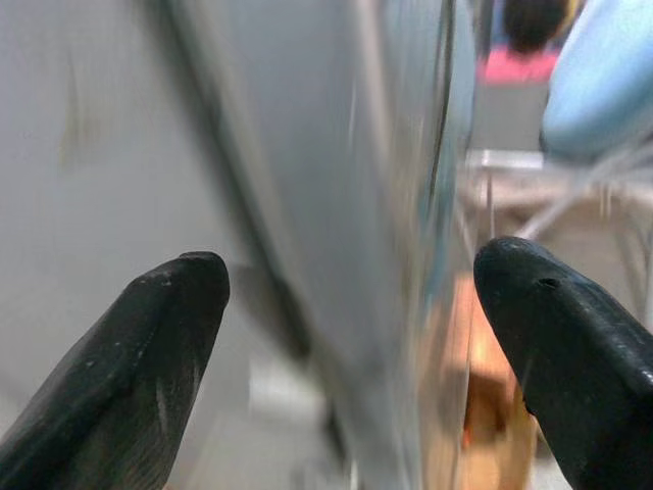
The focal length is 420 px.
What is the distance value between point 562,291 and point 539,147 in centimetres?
76.5

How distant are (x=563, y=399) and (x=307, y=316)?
0.068 m

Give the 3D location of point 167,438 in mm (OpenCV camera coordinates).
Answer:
(-27, 32, 69)

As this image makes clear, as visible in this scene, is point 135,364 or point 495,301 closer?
point 135,364

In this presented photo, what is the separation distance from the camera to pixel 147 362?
6.2cm

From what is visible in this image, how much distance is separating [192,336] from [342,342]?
0.057 metres

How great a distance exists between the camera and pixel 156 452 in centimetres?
6.7

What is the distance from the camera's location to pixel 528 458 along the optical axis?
72.7cm

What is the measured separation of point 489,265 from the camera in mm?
92

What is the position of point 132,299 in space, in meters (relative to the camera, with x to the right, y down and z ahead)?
(-0.034, 0.009, 0.070)

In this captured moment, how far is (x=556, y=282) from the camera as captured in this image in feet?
0.244

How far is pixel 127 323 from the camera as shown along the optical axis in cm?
6.5

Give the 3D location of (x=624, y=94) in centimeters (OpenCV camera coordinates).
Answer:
(41.1, -21.0, 57.6)

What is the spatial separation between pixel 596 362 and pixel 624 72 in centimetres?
70.0

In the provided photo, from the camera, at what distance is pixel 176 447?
7.5 cm

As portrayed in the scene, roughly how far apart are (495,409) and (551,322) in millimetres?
807

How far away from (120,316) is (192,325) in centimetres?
1.5

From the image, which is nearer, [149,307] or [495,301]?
[149,307]

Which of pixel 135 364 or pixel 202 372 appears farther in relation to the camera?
pixel 202 372

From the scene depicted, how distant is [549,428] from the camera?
2.94 inches

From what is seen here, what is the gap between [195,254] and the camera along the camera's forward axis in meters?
0.093
